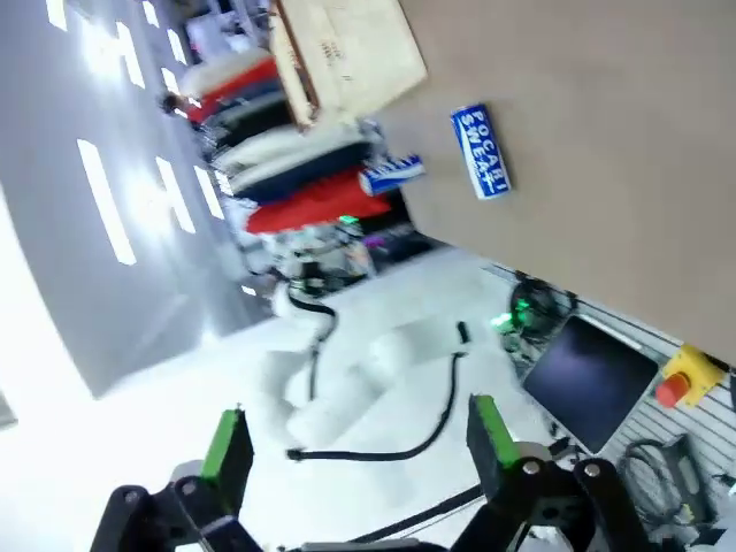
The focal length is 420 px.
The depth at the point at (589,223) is 1.4 feet.
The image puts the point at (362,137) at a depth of 6.3 feet.
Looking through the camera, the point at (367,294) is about 7.0 feet away.
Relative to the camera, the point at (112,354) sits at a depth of 7.6 feet.
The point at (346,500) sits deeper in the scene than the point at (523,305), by 3.0 feet.
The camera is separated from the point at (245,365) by 6.5 feet.
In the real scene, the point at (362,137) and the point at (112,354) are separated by 6.8 feet, point to point.
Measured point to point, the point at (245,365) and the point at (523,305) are 4.9 feet apart.
